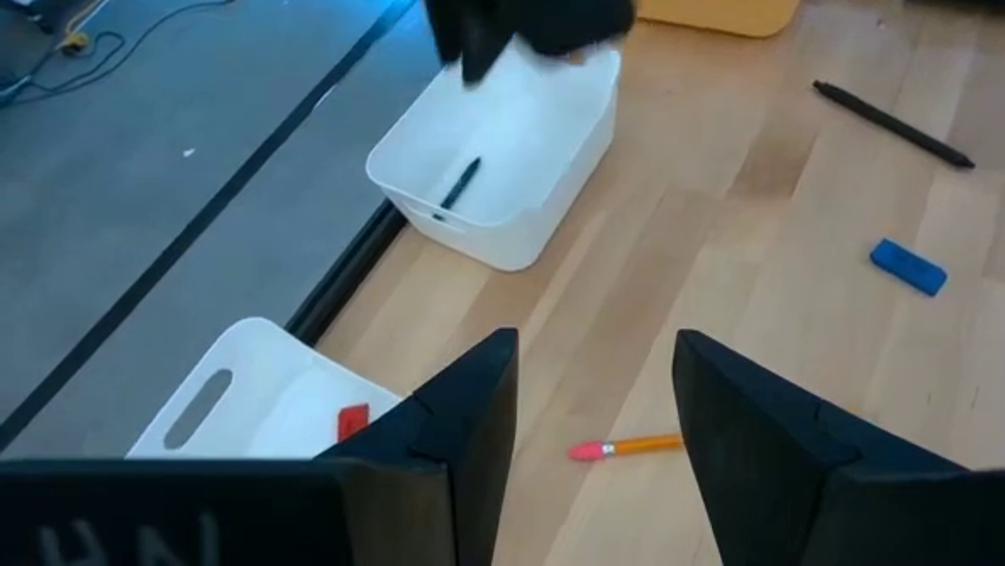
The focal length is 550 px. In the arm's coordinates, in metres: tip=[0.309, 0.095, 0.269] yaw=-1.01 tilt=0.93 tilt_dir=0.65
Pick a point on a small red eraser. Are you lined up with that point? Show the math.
Small red eraser: pixel (351, 414)
Where the gripper would land if lowered vertically: (617, 540)
Error right in the image ≈ -0.188 m
Error up in the image ≈ 0.085 m
Image right, in the arm's axes = (cos(yaw), sin(yaw)) = (cos(-1.01), sin(-1.01)) = (0.532, -0.847)
Image up, in the arm's axes = (-sin(yaw), cos(yaw)) = (0.847, 0.532)
Move = error right · image right + error up · image up = -0.188 · (0.532, -0.847) + 0.085 · (0.847, 0.532) = (-0.028, 0.204) m
Goal = tip + move = (0.309, 0.095) + (-0.028, 0.204) = (0.281, 0.299) m
Distance to move = √((-0.028)² + 0.204²) = 0.206 m
Lined up (within 0.02 m)? 0.206 ≥ 0.02, so no
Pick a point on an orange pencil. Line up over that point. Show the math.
Orange pencil: pixel (597, 449)
Where the gripper would land if lowered vertically: (617, 540)
Error right in the image ≈ -0.010 m
Error up in the image ≈ 0.054 m
Image right, in the arm's axes = (cos(yaw), sin(yaw)) = (cos(-1.01), sin(-1.01)) = (0.532, -0.847)
Image up, in the arm's axes = (-sin(yaw), cos(yaw)) = (0.847, 0.532)
Move = error right · image right + error up · image up = -0.010 · (0.532, -0.847) + 0.054 · (0.847, 0.532) = (0.040, 0.037) m
Goal = tip + move = (0.309, 0.095) + (0.040, 0.037) = (0.349, 0.132) m
Distance to move = √(0.040² + 0.037²) = 0.054 m
Already lined up (within 0.02 m)? 0.054 ≥ 0.02, so no
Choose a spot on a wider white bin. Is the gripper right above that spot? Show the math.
Wider white bin: pixel (529, 122)
Where the gripper would land if lowered vertically: (617, 540)
Error right in the image ≈ -0.059 m
Error up in the image ≈ 0.357 m
Image right, in the arm's axes = (cos(yaw), sin(yaw)) = (cos(-1.01), sin(-1.01)) = (0.532, -0.847)
Image up, in the arm's axes = (-sin(yaw), cos(yaw)) = (0.847, 0.532)
Move = error right · image right + error up · image up = -0.059 · (0.532, -0.847) + 0.357 · (0.847, 0.532) = (0.271, 0.240) m
Goal = tip + move = (0.309, 0.095) + (0.271, 0.240) = (0.580, 0.335) m
Distance to move = √(0.271² + 0.240²) = 0.362 m
Lined up (within 0.02 m)? 0.362 ≥ 0.02, so no
